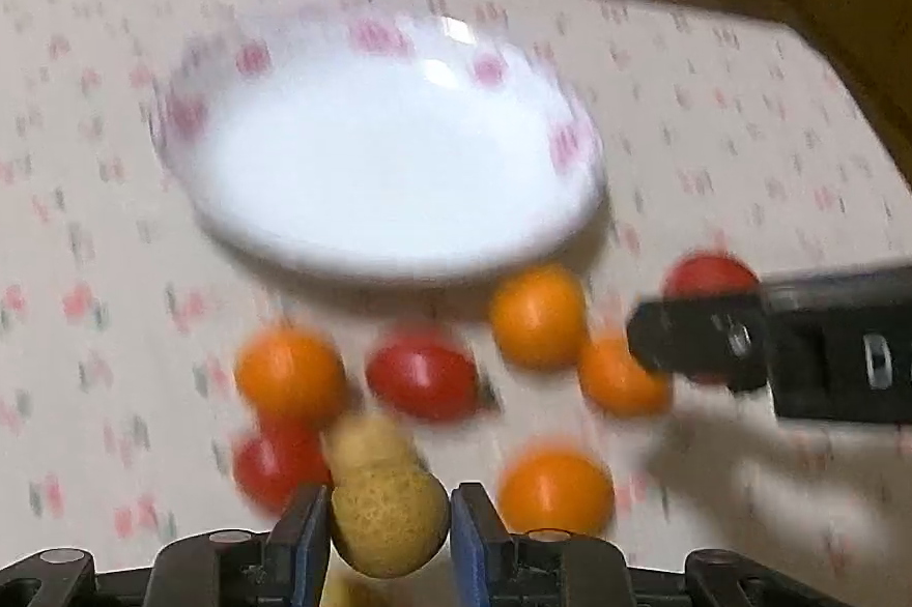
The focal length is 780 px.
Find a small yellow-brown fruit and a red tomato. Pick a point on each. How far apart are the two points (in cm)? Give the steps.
Small yellow-brown fruit: at (388, 511), depth ≈ 14.2 cm
Red tomato: at (279, 459), depth ≈ 21.5 cm
Offset in the image plane ≈ 3.1 cm
Depth offset = 21.5 − 14.2 = 7.3 cm
Distance = √(offset in the image plane² + depth offset²) = √(3.1² + 7.3²) = 7.9 cm
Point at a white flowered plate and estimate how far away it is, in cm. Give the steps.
Position in the image: (353, 146)
Opposite edges: (157, 138), (600, 152)
Apparent size = √((600 − 157)² + (152 − 138)²) = 443 px
Physical size ≈ 18.0 cm
Distance = focal length × physical size / apparent size = 780 × 18.0 / 443 = 31.7 cm
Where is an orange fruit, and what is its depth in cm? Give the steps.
Position in the image: (538, 314)
Opposite edges: (537, 267), (537, 369)
Apparent size = 369 − 267 = 102 px
Physical size ≈ 3.5 cm
Distance = focal length × physical size / apparent size = 780 × 3.5 / 102 = 26.8 cm
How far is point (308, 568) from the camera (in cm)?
11.2
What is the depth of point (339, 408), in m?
0.238
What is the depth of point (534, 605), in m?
0.101
